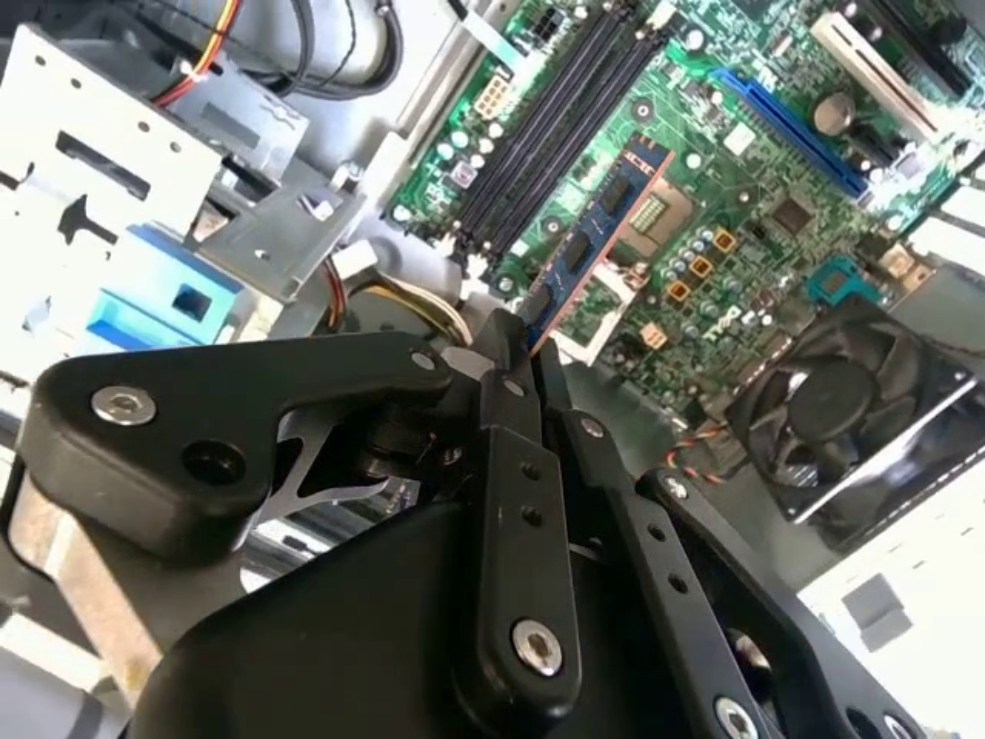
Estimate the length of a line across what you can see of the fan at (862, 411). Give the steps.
True size ≈ 9.0 cm
Opposite edges: (769, 487), (936, 351)
Apparent size = √((936 - 769)² + (487 - 351)²) = 215 px
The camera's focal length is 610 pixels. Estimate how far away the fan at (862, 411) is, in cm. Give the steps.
Depth = focal length · true size / apparent size = 610 · 9.0 / 215 = 25.5 cm
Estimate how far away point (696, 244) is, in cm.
33.9
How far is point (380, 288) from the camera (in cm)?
36.2
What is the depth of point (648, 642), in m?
0.07
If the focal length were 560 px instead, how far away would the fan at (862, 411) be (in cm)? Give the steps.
Depth = focal length · true size / apparent size = 560 · 9.0 / 215 = 23.4 cm
